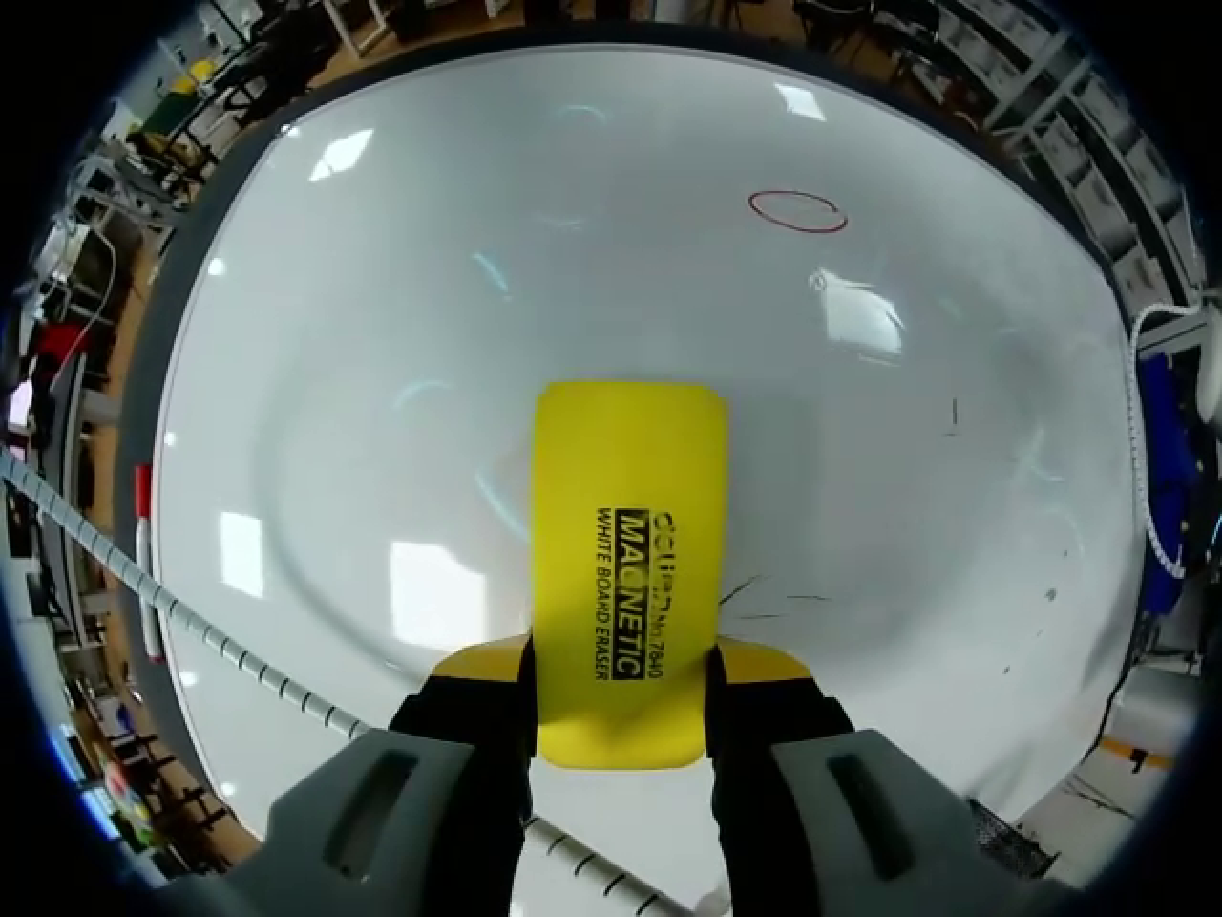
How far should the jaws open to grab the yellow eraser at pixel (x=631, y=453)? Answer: The yellow eraser at pixel (x=631, y=453): about 43 mm.
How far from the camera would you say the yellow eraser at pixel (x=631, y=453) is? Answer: Looks like 90 mm.
